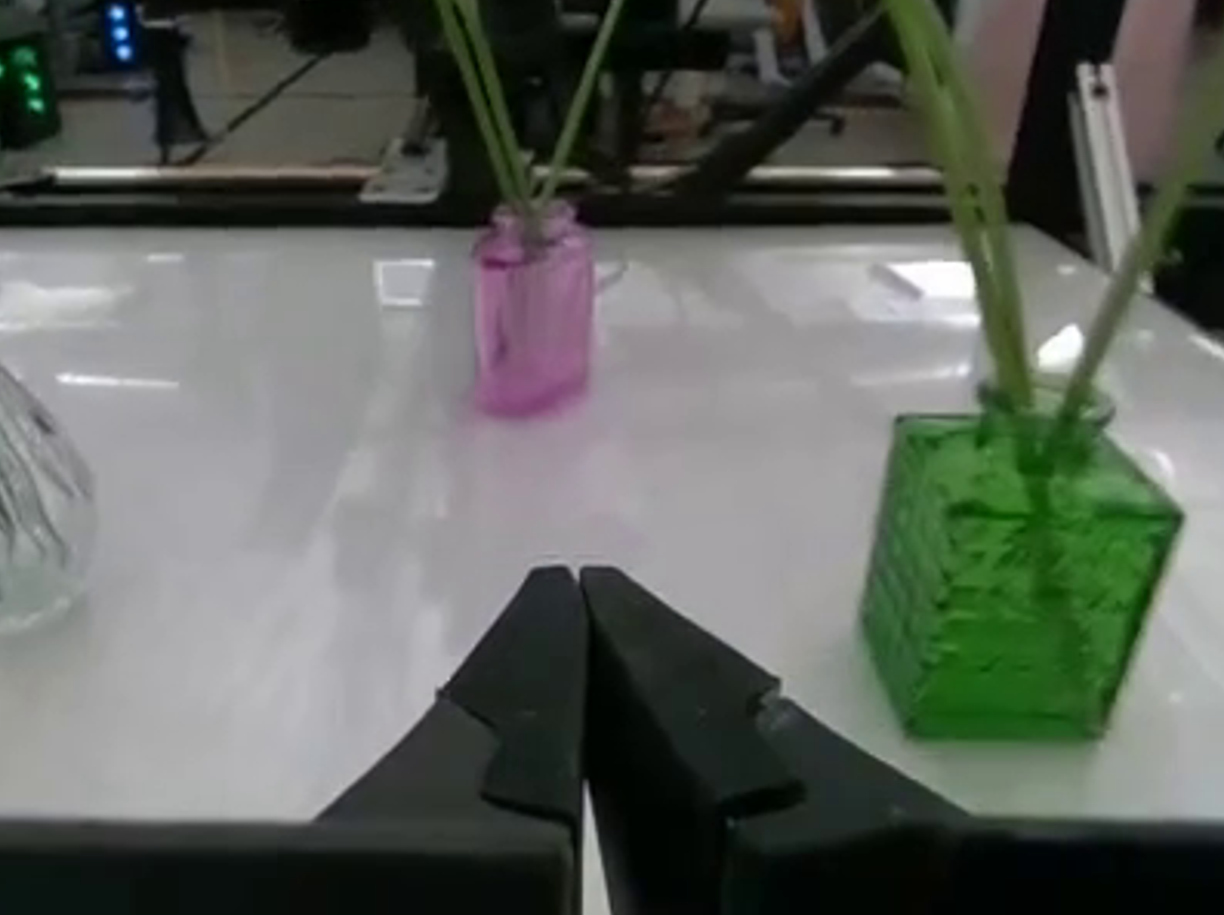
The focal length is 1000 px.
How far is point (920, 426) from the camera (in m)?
0.266
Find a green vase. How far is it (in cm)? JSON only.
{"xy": [1025, 525], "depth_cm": 23.1}
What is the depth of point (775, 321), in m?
0.531
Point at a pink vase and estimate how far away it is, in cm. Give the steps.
Position in the image: (531, 275)
Endpoints: (534, 241), (534, 414)
Span in pixels = 414 − 241 = 173 px
Physical span ≈ 7.4 cm
Distance = focal length × physical span / span in pixels = 1000 × 7.4 / 173 = 42.8 cm
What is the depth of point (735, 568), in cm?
33.9
